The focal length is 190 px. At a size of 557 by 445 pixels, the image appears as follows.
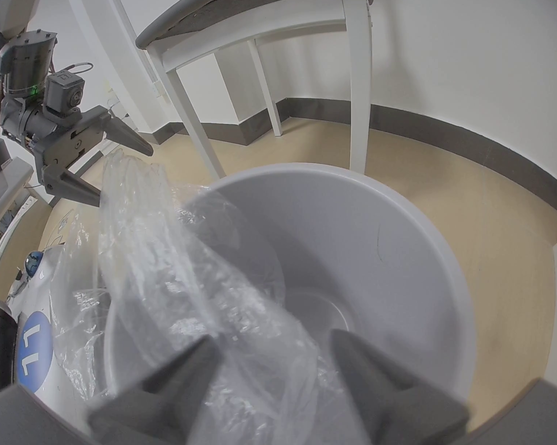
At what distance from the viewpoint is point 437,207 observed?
14.23 inches

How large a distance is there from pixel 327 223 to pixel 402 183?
0.391m

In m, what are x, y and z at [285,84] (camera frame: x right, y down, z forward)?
(0.033, -0.601, 0.719)

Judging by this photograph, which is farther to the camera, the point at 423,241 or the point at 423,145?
the point at 423,145

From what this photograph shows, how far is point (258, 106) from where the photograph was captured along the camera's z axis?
2.275 ft

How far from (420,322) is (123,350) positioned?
0.656 ft

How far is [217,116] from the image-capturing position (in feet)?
2.347

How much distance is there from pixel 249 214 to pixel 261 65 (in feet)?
1.983

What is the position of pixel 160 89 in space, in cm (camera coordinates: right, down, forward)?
(-67.5, -78.6, 85.1)

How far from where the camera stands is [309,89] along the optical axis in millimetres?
678

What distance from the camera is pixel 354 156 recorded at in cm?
28.4

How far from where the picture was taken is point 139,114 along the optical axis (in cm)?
94.0

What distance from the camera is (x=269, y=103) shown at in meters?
0.626

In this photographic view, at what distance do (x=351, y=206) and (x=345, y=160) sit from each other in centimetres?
45.4

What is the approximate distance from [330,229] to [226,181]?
0.103 m

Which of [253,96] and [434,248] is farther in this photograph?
[253,96]

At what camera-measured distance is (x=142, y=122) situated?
1011 mm

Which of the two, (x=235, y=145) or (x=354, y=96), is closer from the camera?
(x=354, y=96)

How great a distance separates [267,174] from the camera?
0.511 feet

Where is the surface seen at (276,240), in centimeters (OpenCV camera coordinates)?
(-0.2, 2.0, 21.1)

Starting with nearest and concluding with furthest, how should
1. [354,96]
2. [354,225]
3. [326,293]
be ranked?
1. [354,225]
2. [354,96]
3. [326,293]

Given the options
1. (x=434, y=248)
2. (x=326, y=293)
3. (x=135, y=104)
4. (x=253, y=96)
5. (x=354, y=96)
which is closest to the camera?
(x=434, y=248)

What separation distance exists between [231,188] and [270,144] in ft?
1.948
